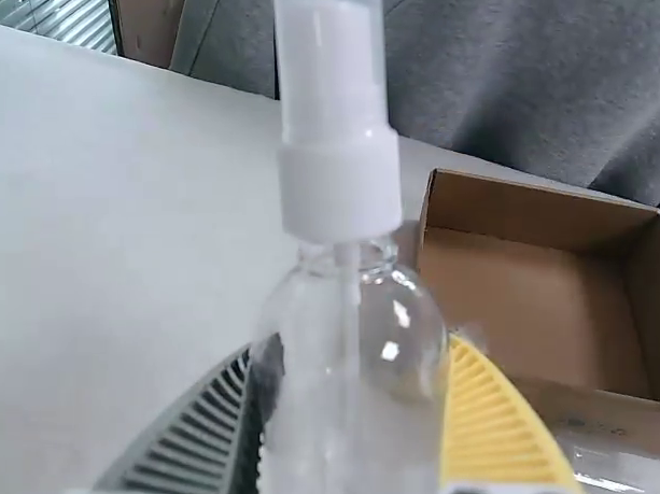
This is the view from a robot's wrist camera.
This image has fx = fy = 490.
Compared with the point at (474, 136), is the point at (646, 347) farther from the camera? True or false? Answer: false
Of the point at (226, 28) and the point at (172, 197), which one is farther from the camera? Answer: the point at (226, 28)
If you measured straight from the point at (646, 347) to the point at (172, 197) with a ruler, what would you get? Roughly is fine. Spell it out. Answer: thirty-three centimetres
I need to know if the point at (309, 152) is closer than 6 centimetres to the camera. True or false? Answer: false
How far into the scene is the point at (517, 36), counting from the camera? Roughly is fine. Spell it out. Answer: thirty-nine centimetres
